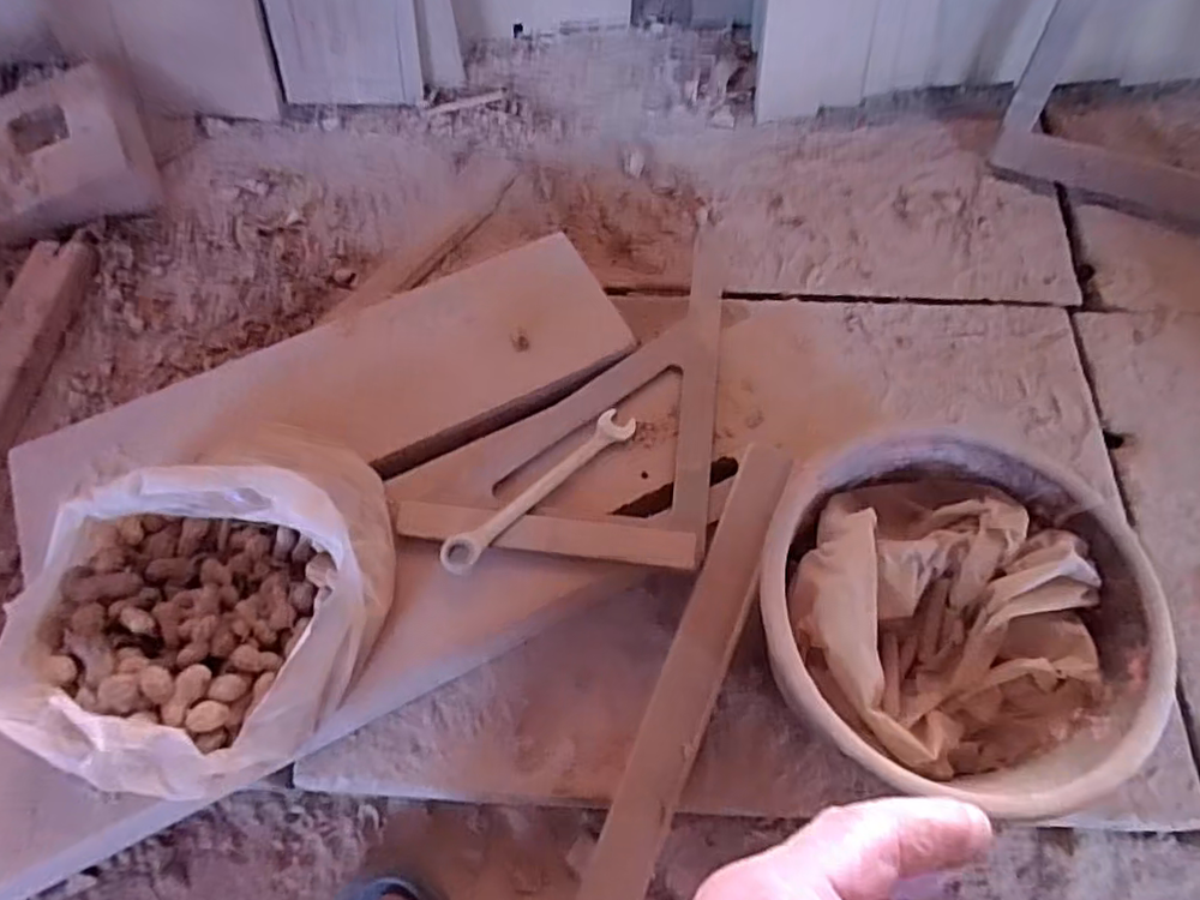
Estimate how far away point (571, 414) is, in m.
0.60
